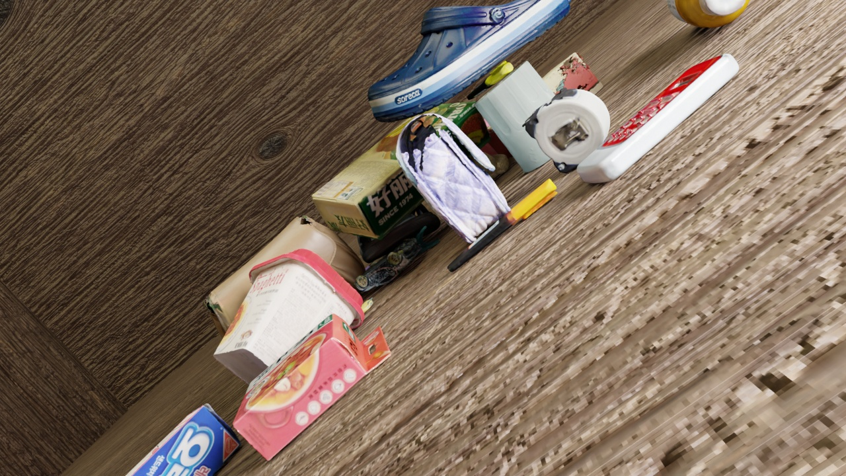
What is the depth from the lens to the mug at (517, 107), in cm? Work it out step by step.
Edge pixels: (494, 86), (549, 161)
Real size parallel to the image plane ≈ 11.3 cm
Size in the image = √((549 − 494)² + (161 − 86)²) = 93 px
Focal length ≈ 610 px
Depth = focal length × real size ÷ size in the image = 610 × 11.3 ÷ 93 = 74.1 cm
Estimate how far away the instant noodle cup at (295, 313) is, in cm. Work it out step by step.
Edge pixels: (213, 355), (349, 283)
Real size parallel to the image plane ≈ 16.2 cm
Size in the image = √((349 − 213)² + (355 − 283)²) = 154 px
Depth = focal length × real size ÷ size in the image = 610 × 16.2 ÷ 154 = 64.2 cm
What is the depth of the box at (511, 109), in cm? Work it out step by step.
Edge pixels: (494, 145), (590, 68)
Real size parallel to the image plane ≈ 17.4 cm
Size in the image = √((590 − 494)² + (145 − 68)²) = 123 px
Depth = focal length × real size ÷ size in the image = 610 × 17.4 ÷ 123 = 86.3 cm
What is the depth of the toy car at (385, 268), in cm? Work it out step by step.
Edge pixels: (356, 289), (421, 244)
Real size parallel to the image plane ≈ 9.9 cm
Size in the image = √((421 − 356)² + (289 − 244)²) = 79 px
Depth = focal length × real size ÷ size in the image = 610 × 9.9 ÷ 79 = 76.4 cm
